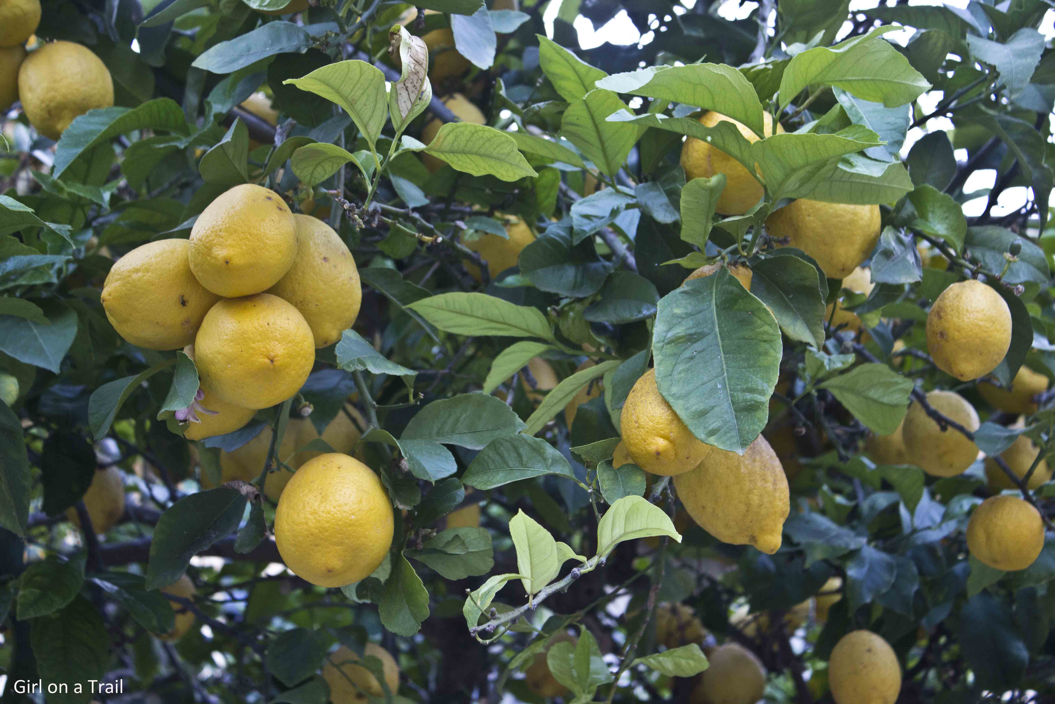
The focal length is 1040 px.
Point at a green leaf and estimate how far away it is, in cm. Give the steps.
Pixel: (717, 360)
Edge pixels: (703, 278), (732, 451)
Size in pixels = sqrt((732 - 703)^2 + (451 - 278)^2) = 175 px
Real size: about 9.0 cm
Distance = focal length * real size / size in pixels = 1040 * 9.0 / 175 = 53.5 cm
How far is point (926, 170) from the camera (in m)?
0.770
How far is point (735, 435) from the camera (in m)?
0.507
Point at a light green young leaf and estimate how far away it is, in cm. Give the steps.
Pixel: (696, 89)
Edge pixels: (599, 80), (760, 101)
Size in pixels = sqrt((760 - 599)^2 + (101 - 80)^2) = 162 px
Real size: about 8.6 cm
Distance = focal length * real size / size in pixels = 1040 * 8.6 / 162 = 55.2 cm
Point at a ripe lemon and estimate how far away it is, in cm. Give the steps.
Pixel: (333, 521)
Edge pixels: (328, 586), (340, 454)
Size in pixels = sqrt((340 - 328)^2 + (586 - 454)^2) = 133 px
Real size: about 7.4 cm
Distance = focal length * real size / size in pixels = 1040 * 7.4 / 133 = 57.9 cm
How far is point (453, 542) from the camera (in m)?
0.640
